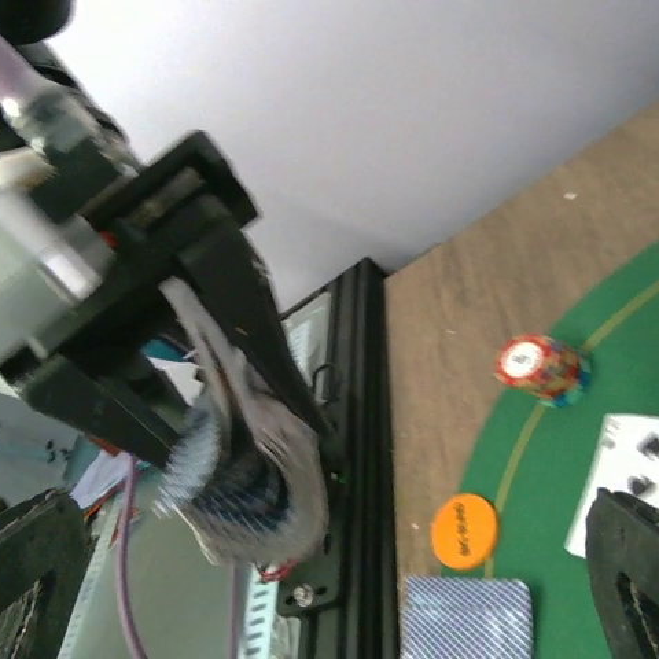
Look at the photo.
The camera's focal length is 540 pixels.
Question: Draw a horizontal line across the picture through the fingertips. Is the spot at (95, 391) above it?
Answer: yes

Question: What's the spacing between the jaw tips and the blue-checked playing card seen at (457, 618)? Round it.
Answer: 0.26 metres

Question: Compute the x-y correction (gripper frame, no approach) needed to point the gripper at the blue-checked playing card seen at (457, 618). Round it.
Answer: right 0.07 metres / down 0.21 metres

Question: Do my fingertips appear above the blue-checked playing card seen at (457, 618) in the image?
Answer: yes

